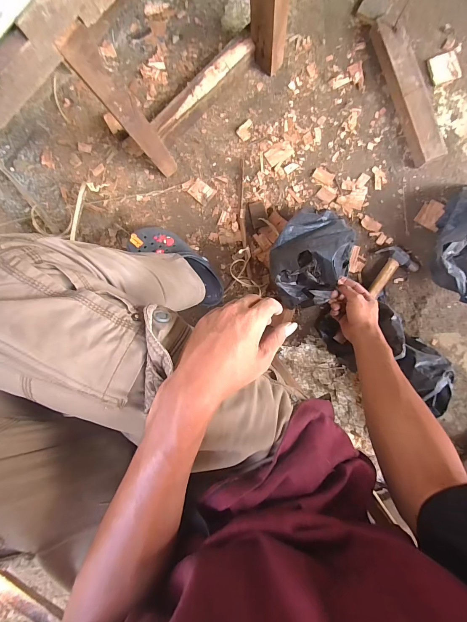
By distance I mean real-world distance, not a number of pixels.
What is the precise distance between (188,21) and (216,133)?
0.280m

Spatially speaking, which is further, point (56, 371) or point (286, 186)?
point (286, 186)

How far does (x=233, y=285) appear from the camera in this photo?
720 mm

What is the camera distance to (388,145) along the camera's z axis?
65.0 centimetres

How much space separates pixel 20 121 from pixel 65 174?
0.180 m

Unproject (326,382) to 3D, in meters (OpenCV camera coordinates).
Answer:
(0.221, 0.169, 0.688)

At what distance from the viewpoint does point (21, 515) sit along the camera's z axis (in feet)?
0.934

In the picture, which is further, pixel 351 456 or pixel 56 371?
pixel 351 456

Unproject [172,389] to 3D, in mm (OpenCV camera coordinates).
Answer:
(-55, 71, 262)

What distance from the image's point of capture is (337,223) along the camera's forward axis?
0.576 m

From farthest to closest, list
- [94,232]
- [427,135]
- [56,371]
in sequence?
1. [94,232]
2. [427,135]
3. [56,371]

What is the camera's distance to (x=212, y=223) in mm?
709

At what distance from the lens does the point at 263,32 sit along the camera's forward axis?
0.575 metres

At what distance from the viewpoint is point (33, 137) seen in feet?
2.454

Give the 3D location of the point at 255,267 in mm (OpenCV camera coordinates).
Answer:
(53, -106, 710)

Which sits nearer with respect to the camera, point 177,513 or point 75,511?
point 177,513

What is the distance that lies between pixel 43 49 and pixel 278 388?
1.490ft

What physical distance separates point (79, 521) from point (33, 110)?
92.1cm

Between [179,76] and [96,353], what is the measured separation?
2.414 ft

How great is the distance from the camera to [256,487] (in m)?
0.279

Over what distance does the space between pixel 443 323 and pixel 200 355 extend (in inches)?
24.97

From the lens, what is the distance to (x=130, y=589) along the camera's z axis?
0.240 meters

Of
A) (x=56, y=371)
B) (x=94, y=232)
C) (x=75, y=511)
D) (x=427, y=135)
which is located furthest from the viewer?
(x=94, y=232)
